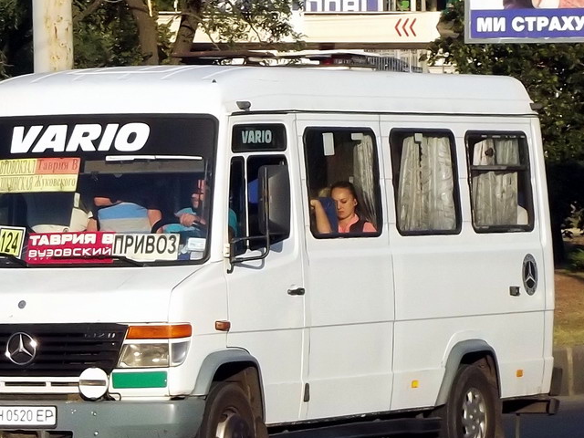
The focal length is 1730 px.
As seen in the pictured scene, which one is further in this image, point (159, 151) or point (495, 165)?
point (495, 165)

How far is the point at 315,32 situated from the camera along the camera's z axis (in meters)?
47.7

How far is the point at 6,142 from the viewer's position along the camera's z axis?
31.9ft

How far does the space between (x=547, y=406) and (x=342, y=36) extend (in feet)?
118

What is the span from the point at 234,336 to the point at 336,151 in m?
1.61

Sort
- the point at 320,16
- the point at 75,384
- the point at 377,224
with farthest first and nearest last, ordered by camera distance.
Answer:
1. the point at 320,16
2. the point at 377,224
3. the point at 75,384

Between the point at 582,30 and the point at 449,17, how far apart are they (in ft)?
25.3

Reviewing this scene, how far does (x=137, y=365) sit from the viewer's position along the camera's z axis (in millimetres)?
8815

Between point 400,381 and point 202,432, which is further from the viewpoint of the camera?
point 400,381

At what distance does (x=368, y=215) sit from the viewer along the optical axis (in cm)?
1052

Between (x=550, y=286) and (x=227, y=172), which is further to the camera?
(x=550, y=286)

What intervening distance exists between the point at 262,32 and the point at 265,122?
12.9 m

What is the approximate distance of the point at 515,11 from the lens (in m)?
26.4

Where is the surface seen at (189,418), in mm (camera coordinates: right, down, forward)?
(-526, 1021, 8857)

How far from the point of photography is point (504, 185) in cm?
1187

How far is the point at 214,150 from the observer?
30.8 feet

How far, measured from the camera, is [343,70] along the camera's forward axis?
10600 mm

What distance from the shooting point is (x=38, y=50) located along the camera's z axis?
1395cm

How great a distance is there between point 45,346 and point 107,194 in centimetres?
97

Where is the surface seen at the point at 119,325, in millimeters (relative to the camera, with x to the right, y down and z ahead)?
(-881, 542, 8790)

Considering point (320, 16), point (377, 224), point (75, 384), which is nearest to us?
point (75, 384)

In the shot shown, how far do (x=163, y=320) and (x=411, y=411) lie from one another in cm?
273

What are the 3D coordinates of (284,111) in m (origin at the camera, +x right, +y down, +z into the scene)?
(-0.04, -0.62, 9.92)
